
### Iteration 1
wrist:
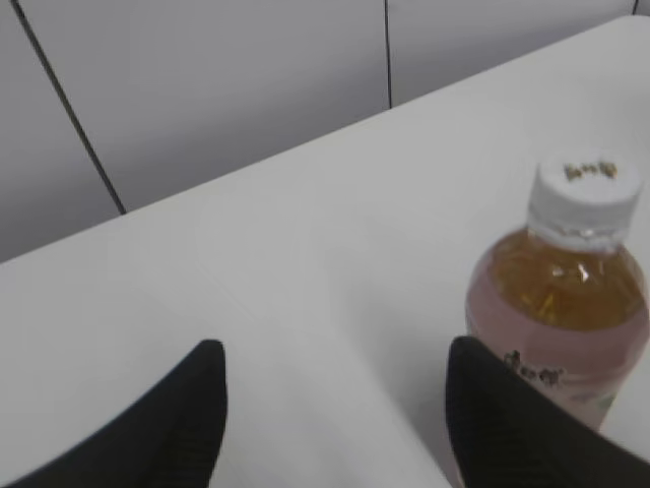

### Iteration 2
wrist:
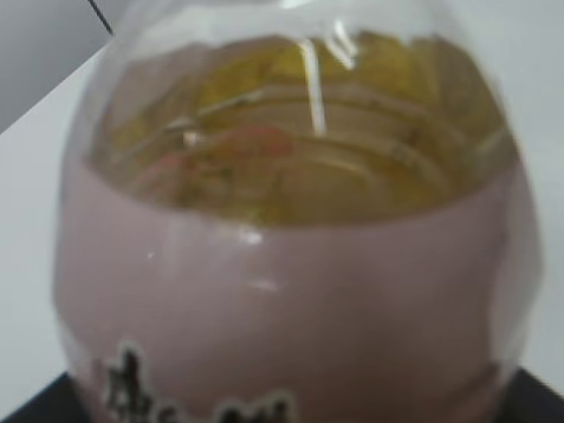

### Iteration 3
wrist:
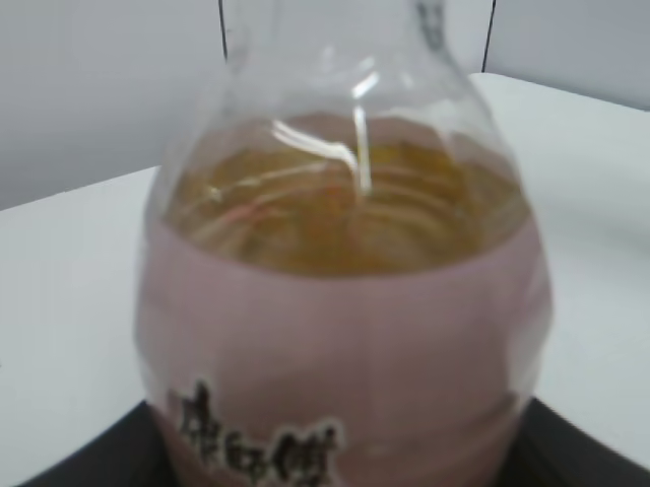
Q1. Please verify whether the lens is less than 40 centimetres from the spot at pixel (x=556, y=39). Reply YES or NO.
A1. NO

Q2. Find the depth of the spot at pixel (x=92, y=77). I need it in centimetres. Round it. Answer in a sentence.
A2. The spot at pixel (x=92, y=77) lies at roughly 47 centimetres from the camera.

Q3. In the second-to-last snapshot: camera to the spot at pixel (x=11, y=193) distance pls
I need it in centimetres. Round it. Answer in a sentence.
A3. Looking through the camera, the spot at pixel (x=11, y=193) is about 38 centimetres away.

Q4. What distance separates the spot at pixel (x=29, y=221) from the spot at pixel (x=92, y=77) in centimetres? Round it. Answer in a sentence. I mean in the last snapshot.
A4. Measured in 3D, the distance from the spot at pixel (x=29, y=221) to the spot at pixel (x=92, y=77) is 18 centimetres.

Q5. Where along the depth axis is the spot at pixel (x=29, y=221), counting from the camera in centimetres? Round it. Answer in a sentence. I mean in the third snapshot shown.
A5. The spot at pixel (x=29, y=221) lies at roughly 36 centimetres from the camera.

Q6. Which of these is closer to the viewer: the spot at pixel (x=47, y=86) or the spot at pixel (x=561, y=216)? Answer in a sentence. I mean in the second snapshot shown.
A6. Out of the spot at pixel (x=47, y=86) and the spot at pixel (x=561, y=216), closest to the camera is the spot at pixel (x=561, y=216).

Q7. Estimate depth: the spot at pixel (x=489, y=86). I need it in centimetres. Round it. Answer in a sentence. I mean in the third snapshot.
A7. The camera sees the spot at pixel (x=489, y=86) at a depth of 65 centimetres.

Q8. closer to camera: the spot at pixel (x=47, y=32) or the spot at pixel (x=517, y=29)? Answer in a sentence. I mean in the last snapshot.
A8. Between the spot at pixel (x=47, y=32) and the spot at pixel (x=517, y=29), the one that comes first in depth is the spot at pixel (x=47, y=32).

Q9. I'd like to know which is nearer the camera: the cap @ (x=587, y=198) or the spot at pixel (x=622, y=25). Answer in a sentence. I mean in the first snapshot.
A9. Of the cap @ (x=587, y=198) and the spot at pixel (x=622, y=25), the one in front from the camera's view is the cap @ (x=587, y=198).

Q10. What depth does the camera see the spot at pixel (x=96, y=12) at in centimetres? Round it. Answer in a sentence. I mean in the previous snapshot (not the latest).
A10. The distance from the camera to the spot at pixel (x=96, y=12) is 56 centimetres.

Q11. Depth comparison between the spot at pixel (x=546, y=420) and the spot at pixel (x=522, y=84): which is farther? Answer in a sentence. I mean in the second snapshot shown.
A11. Of the spot at pixel (x=546, y=420) and the spot at pixel (x=522, y=84), the one sitting further away is the spot at pixel (x=522, y=84).

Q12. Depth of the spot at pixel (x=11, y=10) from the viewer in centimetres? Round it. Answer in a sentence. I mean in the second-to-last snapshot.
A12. The distance from the camera to the spot at pixel (x=11, y=10) is 50 centimetres.

